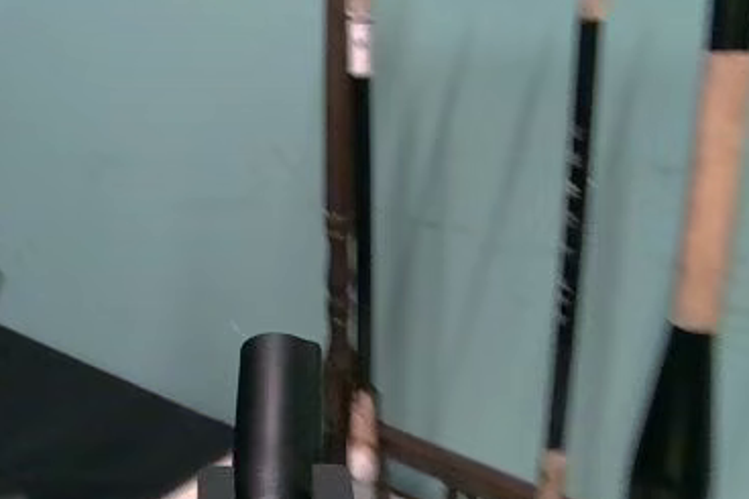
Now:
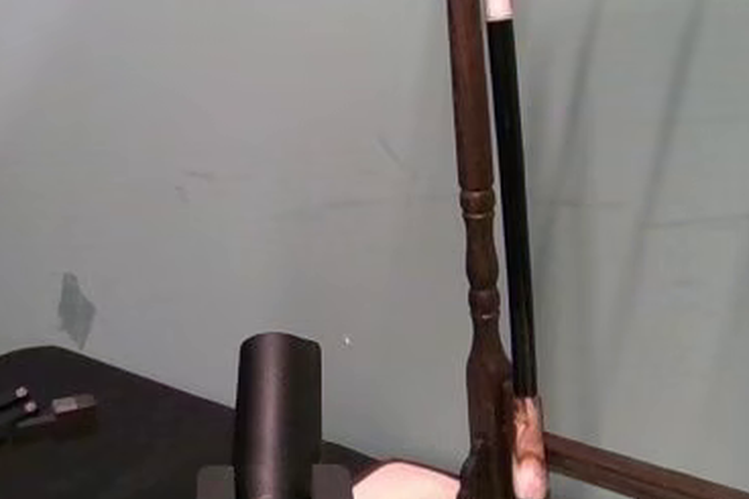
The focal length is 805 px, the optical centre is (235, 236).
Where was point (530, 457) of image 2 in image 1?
[363, 443]
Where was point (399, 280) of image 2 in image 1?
[284, 276]
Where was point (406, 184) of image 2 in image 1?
[295, 191]
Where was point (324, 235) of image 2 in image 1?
[221, 229]
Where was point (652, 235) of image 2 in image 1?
[494, 258]
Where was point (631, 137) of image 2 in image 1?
[483, 172]
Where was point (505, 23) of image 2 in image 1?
[364, 80]
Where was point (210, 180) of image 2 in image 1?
[121, 167]
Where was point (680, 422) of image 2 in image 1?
[505, 420]
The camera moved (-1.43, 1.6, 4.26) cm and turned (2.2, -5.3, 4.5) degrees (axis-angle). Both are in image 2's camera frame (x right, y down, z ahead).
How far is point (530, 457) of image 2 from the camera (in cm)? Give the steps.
Match in image 1: (363, 443)
Lens distortion: small
Corrected for the turn = (363, 443) rotated by (-2.2, 5.3, -4.5) degrees = (460, 467)
Shift in x = 460 - 530 = -70 px
Pixels from centre = 460 - 235 = 225 px
Depth = (focal length * move right - pixels from centre * move ahead) / shift = (805 * (-1.43) - 225 * 4.26) / (-70) = (-1151.15 - 958.5) / (-70) = -2109.65 / (-70) = 30.1 cm
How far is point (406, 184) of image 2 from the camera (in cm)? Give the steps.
Match in image 1: (295, 191)
Lens distortion: small
Corrected for the turn = (295, 191) rotated by (-2.2, 5.3, -4.5) degrees = (368, 214)
Shift in x = 368 - 406 = -38 px
Pixels from centre = 368 - 235 = 133 px
Depth = (focal length * move right - pixels from centre * move ahead) / shift = (805 * (-1.43) - 133 * 4.26) / (-38) = (-1151.15 - 566.58) / (-38) = -1717.73 / (-38) = 45.2 cm
